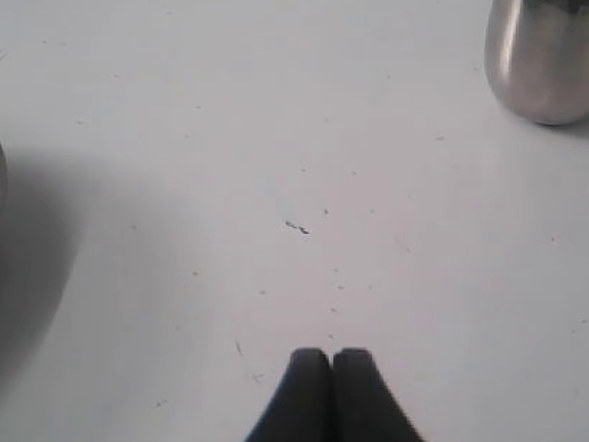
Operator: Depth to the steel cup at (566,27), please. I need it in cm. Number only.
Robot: 30.9
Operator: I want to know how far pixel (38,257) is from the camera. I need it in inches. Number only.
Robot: 13.0
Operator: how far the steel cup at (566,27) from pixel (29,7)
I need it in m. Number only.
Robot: 0.378
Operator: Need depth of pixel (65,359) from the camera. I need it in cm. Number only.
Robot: 28.7
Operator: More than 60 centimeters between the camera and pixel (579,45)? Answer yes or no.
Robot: No
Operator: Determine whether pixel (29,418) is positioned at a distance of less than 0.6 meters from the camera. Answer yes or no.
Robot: Yes
